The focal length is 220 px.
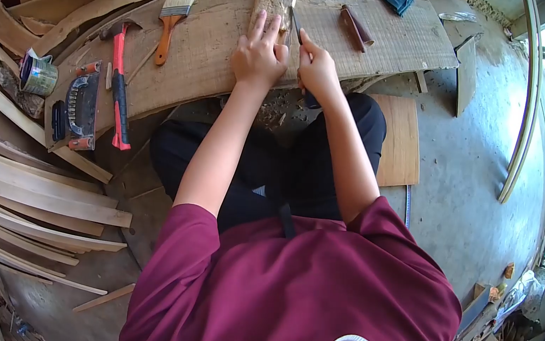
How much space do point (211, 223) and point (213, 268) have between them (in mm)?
78

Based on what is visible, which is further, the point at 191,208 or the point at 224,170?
the point at 224,170

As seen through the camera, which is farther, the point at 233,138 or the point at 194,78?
the point at 194,78

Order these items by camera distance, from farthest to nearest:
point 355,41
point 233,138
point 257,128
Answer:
1. point 257,128
2. point 355,41
3. point 233,138

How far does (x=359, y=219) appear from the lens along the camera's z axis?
1.096 ft

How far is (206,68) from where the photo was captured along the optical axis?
382 millimetres

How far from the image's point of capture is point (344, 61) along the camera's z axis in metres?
0.393

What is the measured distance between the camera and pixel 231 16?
1.210 feet

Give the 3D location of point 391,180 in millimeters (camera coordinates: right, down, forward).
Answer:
(430, 40, 697)

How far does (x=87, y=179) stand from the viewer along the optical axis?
1.931 feet

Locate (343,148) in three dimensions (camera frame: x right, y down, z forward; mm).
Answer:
(114, -34, 335)

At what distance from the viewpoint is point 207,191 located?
320 millimetres

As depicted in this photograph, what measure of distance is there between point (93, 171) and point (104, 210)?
161 mm

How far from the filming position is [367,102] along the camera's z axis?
47.7cm

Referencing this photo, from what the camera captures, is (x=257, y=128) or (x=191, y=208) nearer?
(x=191, y=208)

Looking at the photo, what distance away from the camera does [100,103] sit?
0.374 metres

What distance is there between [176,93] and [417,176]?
838 millimetres

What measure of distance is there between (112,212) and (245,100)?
2.188 feet

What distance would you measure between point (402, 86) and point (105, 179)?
4.059 ft

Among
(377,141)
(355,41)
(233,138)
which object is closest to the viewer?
(233,138)

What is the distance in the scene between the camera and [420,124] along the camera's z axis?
2.352 ft

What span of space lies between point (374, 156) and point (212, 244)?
405mm

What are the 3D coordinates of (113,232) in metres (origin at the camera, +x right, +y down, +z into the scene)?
(-0.650, 0.264, 0.686)
